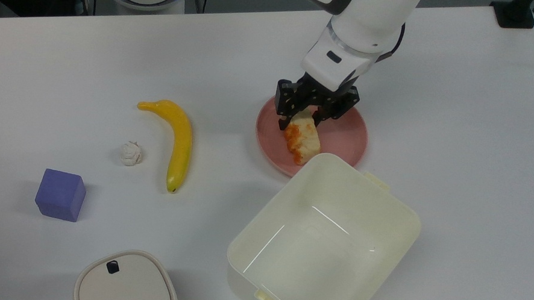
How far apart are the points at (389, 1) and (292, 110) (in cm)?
25.5
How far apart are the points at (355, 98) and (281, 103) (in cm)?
12.2
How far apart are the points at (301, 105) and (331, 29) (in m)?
0.15
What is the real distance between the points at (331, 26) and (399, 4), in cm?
10.3
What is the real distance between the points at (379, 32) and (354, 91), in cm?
17.5
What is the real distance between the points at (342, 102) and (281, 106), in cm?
10.7
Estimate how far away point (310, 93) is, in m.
0.86
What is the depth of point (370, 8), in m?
0.69
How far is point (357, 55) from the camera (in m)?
0.75
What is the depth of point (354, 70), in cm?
74.9
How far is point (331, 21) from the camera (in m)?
0.76
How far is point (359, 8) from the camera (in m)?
0.70
